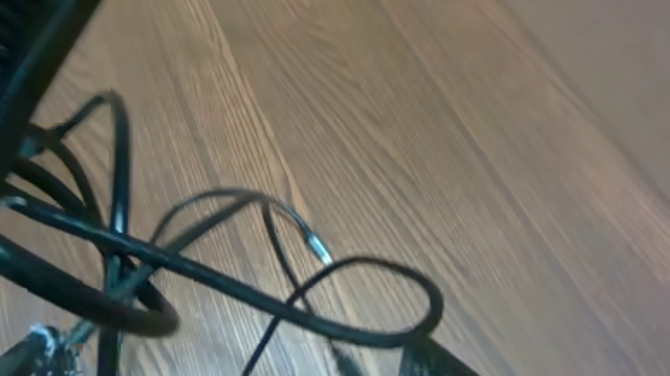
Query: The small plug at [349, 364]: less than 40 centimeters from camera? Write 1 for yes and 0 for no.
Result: 0
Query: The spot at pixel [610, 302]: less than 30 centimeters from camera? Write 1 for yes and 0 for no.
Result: 0
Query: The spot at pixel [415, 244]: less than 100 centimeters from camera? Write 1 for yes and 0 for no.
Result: 1
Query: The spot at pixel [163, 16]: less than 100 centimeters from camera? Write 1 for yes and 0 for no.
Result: 1
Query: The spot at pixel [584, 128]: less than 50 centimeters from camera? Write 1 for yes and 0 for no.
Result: 0
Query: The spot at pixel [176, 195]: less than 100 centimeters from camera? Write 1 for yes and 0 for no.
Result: 1
